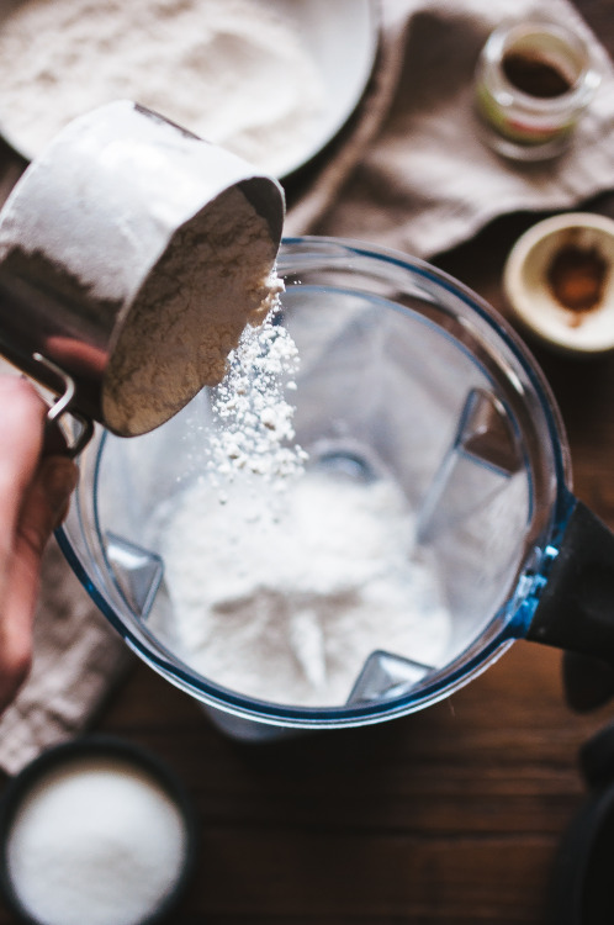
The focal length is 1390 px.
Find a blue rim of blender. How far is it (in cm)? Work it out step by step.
Position in the image: (507, 620)
Endpoints: (255, 720), (511, 328)
Apparent size = √((511 - 255)² + (720 - 328)²) = 468 px
Actual size ≈ 15.4 cm
Depth = focal length · actual size / apparent size = 1390 · 15.4 / 468 = 45.7 cm
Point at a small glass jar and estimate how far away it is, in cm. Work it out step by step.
Position in the image: (533, 88)
Endpoints: (517, 159), (549, 21)
Apparent size = √((549 - 517)² + (159 - 21)²) = 142 px
Actual size ≈ 6.1 cm
Depth = focal length · actual size / apparent size = 1390 · 6.1 / 142 = 59.7 cm
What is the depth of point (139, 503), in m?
0.533
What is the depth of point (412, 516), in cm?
56.4
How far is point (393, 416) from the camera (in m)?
0.569
